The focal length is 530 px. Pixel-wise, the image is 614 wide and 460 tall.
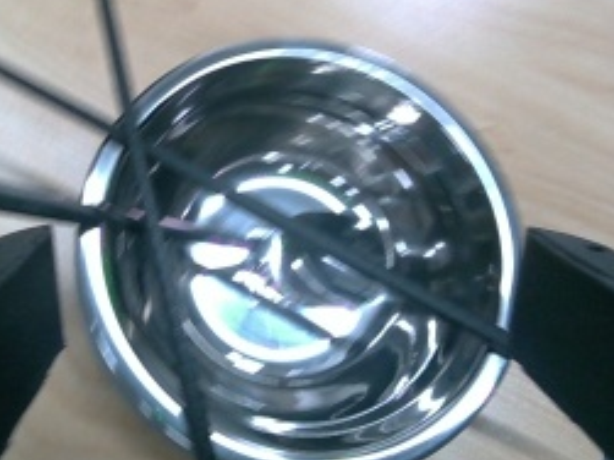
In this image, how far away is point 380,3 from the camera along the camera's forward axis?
0.26 metres

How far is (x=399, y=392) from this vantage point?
0.564 ft

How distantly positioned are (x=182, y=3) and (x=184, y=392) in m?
0.17

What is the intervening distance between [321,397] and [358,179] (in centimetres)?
8.1

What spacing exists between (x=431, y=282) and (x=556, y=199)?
9.0 cm

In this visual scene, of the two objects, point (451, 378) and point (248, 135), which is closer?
point (451, 378)

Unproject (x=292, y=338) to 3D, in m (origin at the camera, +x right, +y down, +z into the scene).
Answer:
(-0.006, 0.039, 0.195)

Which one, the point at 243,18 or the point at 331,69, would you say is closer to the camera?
the point at 331,69

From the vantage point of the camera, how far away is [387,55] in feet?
0.82

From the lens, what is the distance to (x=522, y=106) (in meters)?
0.26

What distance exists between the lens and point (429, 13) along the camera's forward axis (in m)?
0.27

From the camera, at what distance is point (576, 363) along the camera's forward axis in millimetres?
85

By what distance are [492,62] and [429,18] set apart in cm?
3.7

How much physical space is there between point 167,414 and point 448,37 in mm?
215

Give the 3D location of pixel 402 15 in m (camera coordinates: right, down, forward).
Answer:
(0.045, -0.102, 0.260)

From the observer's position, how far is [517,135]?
255 millimetres

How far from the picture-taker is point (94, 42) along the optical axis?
0.705 feet

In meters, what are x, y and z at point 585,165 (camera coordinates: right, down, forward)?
(0.125, -0.030, 0.260)

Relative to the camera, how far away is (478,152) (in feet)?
0.60

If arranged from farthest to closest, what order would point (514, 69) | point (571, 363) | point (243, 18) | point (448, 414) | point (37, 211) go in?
point (514, 69)
point (243, 18)
point (448, 414)
point (37, 211)
point (571, 363)

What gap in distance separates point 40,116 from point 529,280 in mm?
186

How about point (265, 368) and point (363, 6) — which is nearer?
point (265, 368)

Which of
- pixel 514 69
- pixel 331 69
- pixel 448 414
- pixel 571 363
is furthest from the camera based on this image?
pixel 514 69
